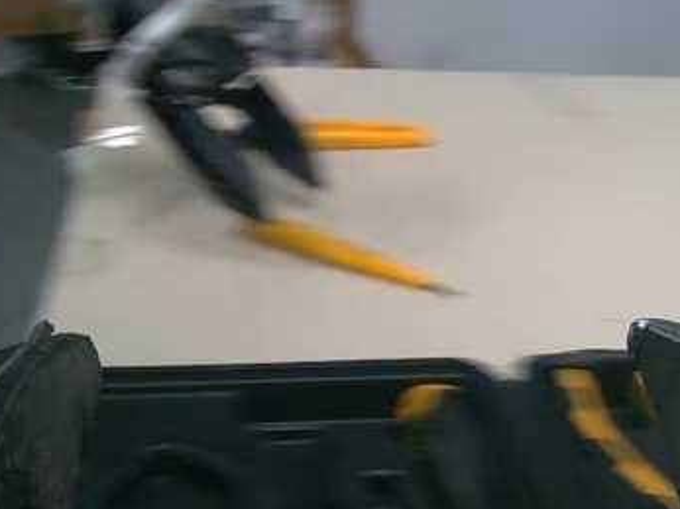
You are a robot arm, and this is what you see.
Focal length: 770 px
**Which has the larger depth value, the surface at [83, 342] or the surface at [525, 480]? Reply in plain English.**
Farther: the surface at [525, 480]

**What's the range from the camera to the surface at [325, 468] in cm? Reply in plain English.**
It's 26.0 centimeters away.

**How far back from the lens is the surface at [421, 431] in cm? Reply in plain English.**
Estimated at 27.2 centimeters.

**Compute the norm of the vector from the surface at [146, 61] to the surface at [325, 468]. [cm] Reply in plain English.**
Around 22.7 centimeters, point to point.

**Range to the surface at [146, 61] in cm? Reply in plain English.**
The camera is 38.1 centimeters from the surface at [146, 61].

